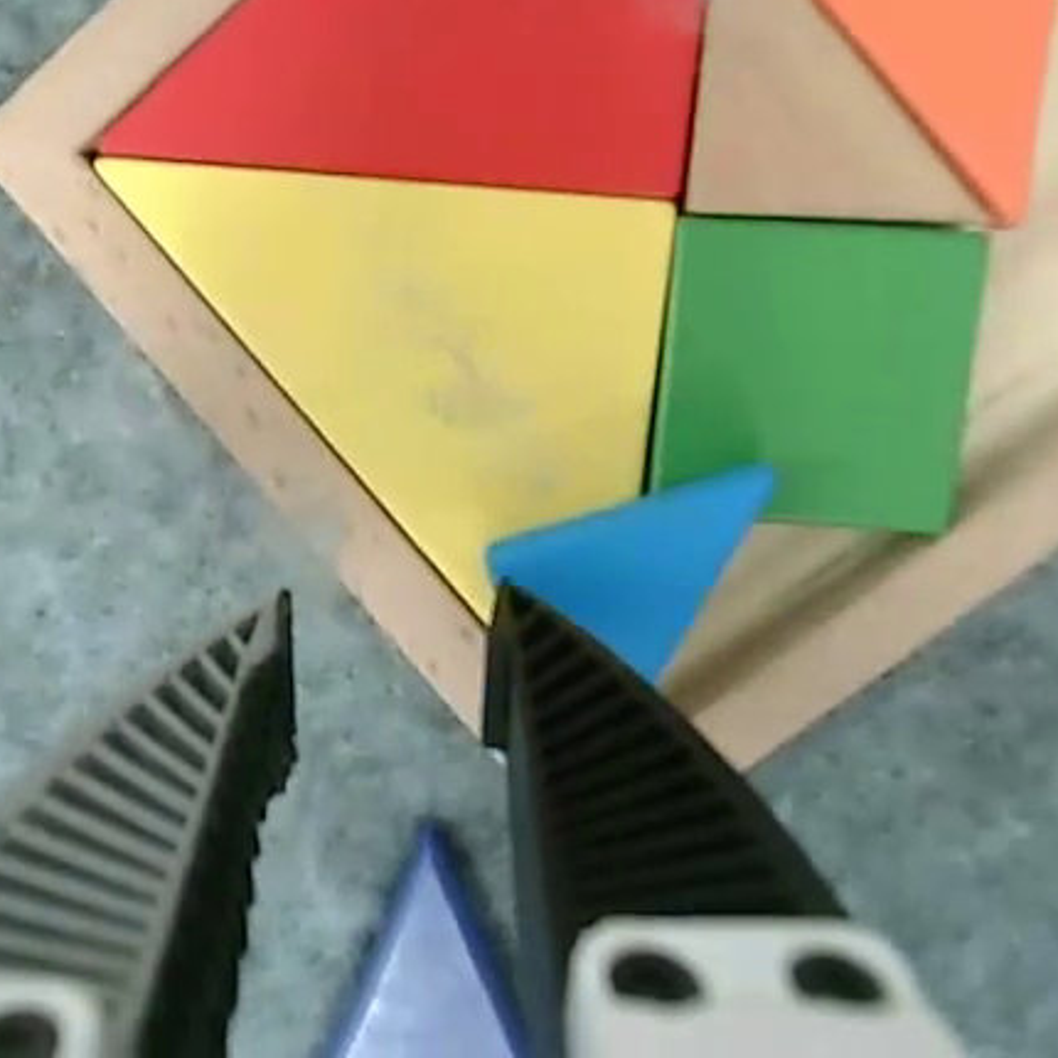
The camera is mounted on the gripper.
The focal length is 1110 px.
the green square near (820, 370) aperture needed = 0.036 meters
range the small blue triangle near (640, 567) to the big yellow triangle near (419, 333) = 0.038 meters
